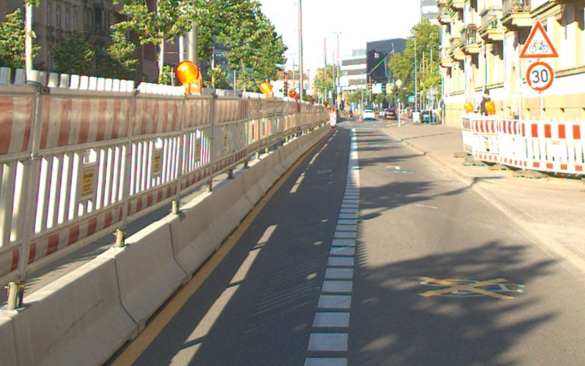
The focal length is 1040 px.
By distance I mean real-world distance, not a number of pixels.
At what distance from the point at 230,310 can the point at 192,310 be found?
31 cm

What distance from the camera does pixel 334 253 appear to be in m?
10.9

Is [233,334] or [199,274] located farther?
[199,274]

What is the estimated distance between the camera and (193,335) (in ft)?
23.7

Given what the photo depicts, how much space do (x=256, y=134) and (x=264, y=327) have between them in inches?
405

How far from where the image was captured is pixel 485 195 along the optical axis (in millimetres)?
17814

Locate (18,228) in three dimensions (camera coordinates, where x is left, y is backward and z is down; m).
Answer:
(1.30, -5.13, 0.20)

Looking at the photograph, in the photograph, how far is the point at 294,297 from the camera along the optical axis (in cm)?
853

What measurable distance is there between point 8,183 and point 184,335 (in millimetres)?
2661

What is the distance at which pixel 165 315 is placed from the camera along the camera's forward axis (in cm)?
778

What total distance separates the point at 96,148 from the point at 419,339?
242 cm

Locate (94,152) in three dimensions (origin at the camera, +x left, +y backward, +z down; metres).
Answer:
(1.18, -6.38, -0.18)

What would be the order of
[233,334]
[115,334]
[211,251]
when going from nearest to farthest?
1. [115,334]
2. [233,334]
3. [211,251]

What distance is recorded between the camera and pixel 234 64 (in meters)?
45.8

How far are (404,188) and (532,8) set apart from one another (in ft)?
72.6

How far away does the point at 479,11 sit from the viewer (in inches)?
2260

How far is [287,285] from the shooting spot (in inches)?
360

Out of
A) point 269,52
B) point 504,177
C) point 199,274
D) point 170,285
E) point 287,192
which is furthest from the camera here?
point 269,52

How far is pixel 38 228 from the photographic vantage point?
535cm

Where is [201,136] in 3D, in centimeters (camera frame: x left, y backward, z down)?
(93, -1078, -46)

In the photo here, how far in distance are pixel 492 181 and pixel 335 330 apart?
12514 millimetres

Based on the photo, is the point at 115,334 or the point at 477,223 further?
the point at 477,223

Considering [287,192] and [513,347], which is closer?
[513,347]
